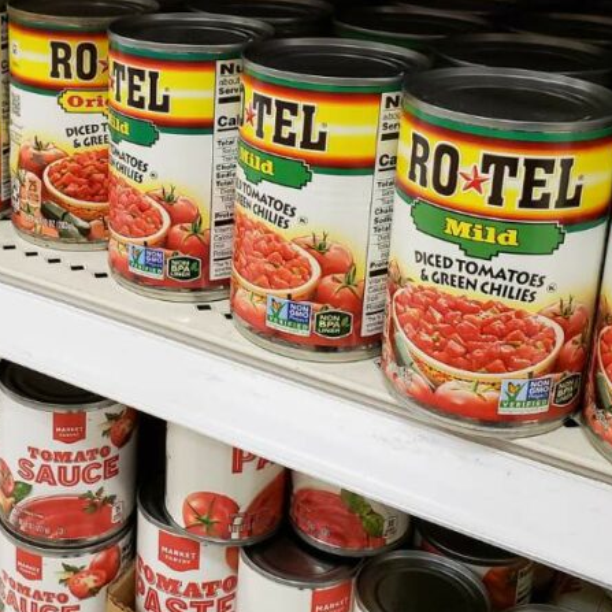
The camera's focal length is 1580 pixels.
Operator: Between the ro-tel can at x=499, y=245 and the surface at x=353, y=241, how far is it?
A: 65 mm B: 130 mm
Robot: A
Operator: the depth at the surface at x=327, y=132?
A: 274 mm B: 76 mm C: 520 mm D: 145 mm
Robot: C
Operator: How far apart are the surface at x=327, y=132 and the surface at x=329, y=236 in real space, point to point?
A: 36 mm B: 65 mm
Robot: A
